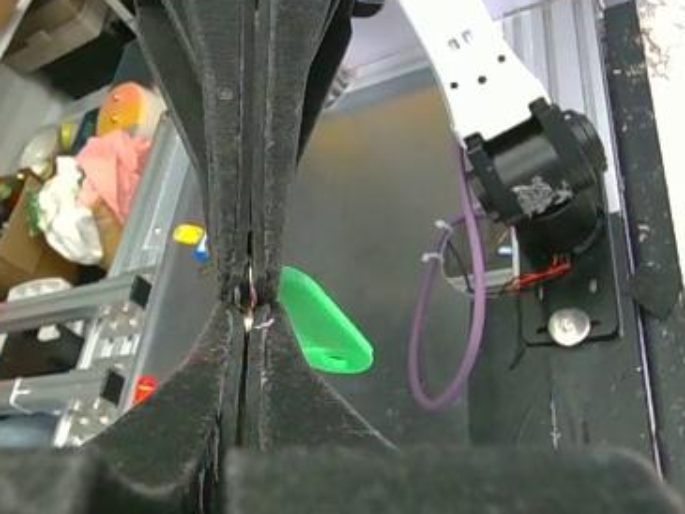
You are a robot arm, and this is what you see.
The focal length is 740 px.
distance camera to the surface at [411, 259] (cm): 67.5
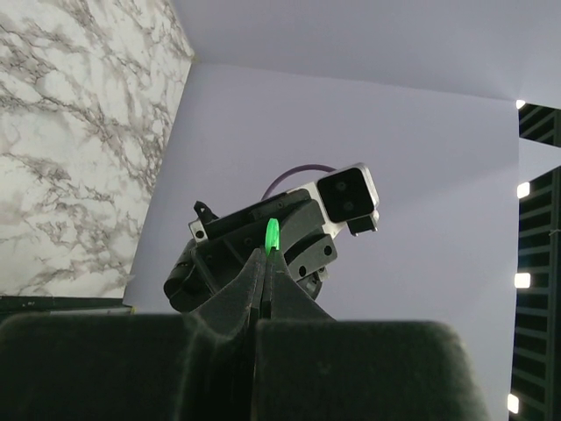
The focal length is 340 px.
distance camera to the surface at [479, 167] (cm): 89.3
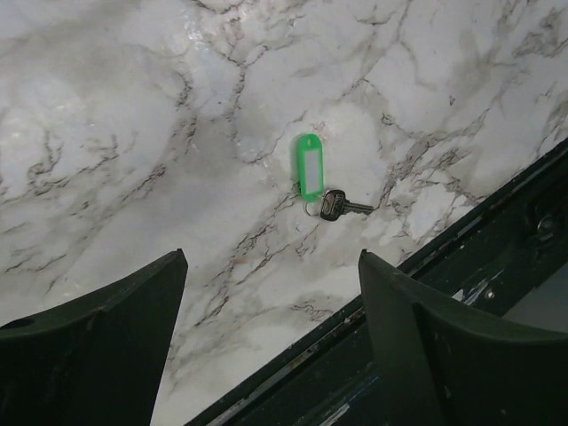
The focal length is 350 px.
distance camera to the surface at [510, 104] (cm): 32.2
